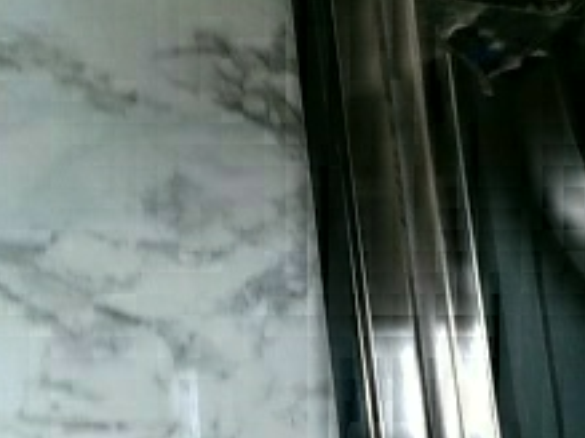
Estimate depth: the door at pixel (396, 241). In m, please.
It's about 0.208 metres away.
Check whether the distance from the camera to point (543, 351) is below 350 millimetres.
yes
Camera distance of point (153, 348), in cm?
That's 22.3 centimetres.
